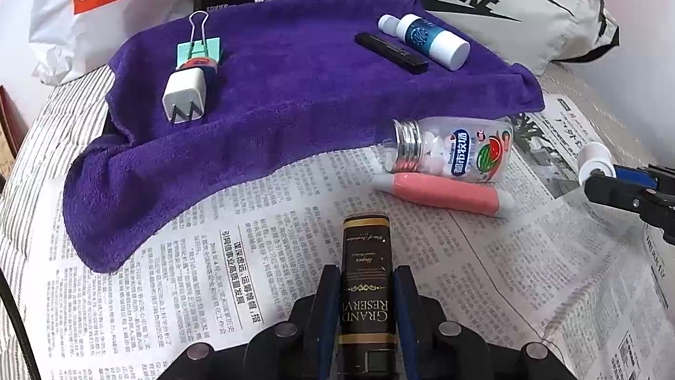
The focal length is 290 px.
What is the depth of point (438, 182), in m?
0.159
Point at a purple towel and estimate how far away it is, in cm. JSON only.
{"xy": [295, 91], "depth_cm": 20.0}
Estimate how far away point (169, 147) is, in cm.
11.2
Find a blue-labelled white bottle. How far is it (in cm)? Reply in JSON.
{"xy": [423, 36], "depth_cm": 25.5}
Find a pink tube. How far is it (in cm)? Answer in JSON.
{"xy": [423, 189], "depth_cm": 15.7}
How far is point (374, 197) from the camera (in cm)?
16.1
